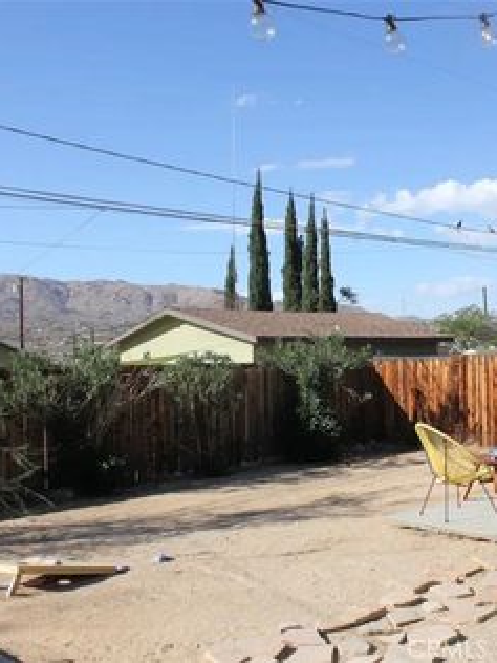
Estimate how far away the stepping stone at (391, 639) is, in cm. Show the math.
Edges: (377, 640), (406, 636)
Actual size ≈ 18.6 cm
Size in the image = √((406 - 377)² + (640 - 636)²) = 29 px
Focal length ≈ 940 px
Depth = focal length · actual size / size in the image = 940 · 18.6 / 29 = 602.9 cm
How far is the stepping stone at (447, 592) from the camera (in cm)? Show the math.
Edges: (426, 595), (473, 591)
Actual size ≈ 34.0 cm
Size in the image = √((473 - 426)² + (595 - 591)²) = 47 px
Depth = focal length · actual size / size in the image = 940 · 34.0 / 47 = 680.0 cm
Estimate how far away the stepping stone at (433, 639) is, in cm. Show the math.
Edges: (405, 640), (461, 635)
Actual size ≈ 34.5 cm
Size in the image = √((461 - 405)² + (640 - 635)²) = 56 px
Depth = focal length · actual size / size in the image = 940 · 34.5 / 56 = 579.1 cm
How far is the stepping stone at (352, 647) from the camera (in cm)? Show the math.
Edges: (337, 661), (375, 648)
Actual size ≈ 24.1 cm
Size in the image = √((375 - 337)² + (661 - 648)²) = 40 px
Depth = focal length · actual size / size in the image = 940 · 24.1 / 40 = 566.4 cm
